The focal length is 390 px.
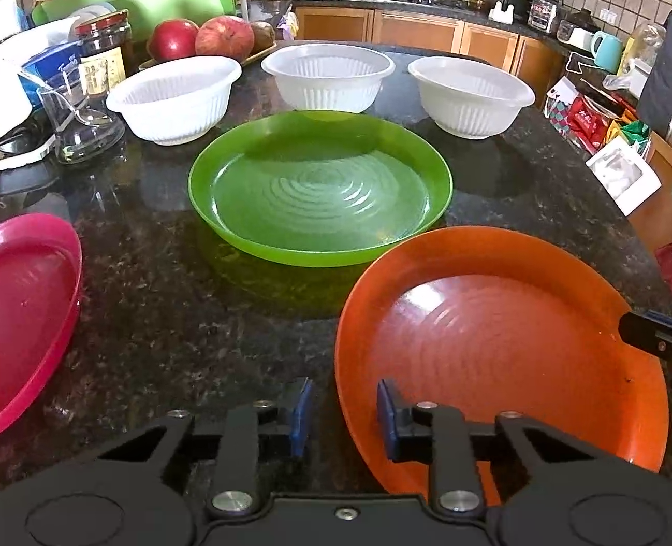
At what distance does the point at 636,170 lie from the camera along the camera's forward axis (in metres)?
1.134

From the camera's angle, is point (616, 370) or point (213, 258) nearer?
point (616, 370)

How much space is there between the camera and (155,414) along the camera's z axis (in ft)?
0.514

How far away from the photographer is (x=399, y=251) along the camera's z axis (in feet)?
0.656

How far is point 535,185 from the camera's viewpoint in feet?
0.992

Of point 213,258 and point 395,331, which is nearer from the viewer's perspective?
point 395,331

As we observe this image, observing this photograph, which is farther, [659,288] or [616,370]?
[659,288]

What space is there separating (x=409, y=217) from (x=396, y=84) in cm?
27.9

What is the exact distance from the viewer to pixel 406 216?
0.823ft

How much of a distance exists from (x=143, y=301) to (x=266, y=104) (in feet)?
0.879

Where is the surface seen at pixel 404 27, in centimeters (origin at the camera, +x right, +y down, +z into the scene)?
(41.9, -157.7, 208.3)

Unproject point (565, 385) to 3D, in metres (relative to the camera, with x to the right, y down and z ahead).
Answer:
(0.116, 0.055, 0.164)

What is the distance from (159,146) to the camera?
1.056ft

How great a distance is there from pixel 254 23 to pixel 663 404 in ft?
2.108

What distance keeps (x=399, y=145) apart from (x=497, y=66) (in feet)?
8.415

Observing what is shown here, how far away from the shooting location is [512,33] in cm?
201.6

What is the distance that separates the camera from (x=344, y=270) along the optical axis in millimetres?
221
